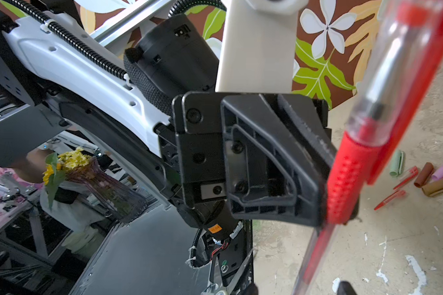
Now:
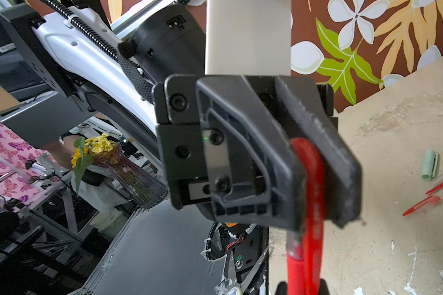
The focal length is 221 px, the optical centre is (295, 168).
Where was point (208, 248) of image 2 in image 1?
[193, 256]
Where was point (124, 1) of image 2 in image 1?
[97, 15]
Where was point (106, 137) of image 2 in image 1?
[80, 152]
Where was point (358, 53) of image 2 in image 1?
[331, 62]
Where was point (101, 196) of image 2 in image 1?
[74, 214]
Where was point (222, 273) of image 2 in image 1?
[207, 279]
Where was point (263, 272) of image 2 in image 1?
[248, 273]
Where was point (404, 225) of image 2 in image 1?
[375, 218]
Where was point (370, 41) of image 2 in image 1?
[341, 51]
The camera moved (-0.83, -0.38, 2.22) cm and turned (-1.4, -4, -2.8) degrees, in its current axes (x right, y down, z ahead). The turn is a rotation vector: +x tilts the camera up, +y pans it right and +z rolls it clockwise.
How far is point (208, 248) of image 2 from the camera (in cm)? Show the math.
In image 1: (193, 256)
Lens distortion: small, but non-square pixels can throw off triangulation
Depth by eye ≈ 45.6 cm
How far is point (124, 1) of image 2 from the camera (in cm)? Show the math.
In image 1: (97, 15)
Lens distortion: small, but non-square pixels can throw off triangulation
Depth by eye ≈ 47.1 cm
